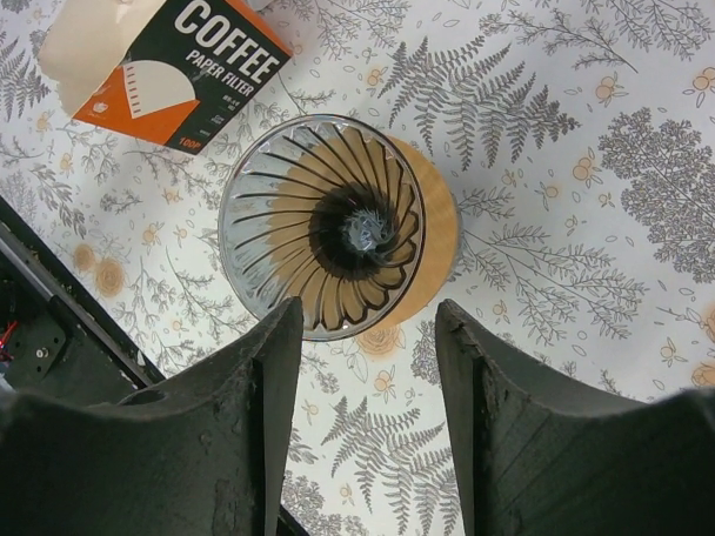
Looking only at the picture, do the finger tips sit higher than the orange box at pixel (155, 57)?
No.
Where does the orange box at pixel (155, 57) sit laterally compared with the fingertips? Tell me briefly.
Estimate: 5.9 in to the left.
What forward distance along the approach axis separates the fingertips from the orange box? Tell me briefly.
9.1 in forward.
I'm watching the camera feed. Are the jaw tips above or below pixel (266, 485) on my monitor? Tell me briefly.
In the image, the jaw tips are above pixel (266, 485).
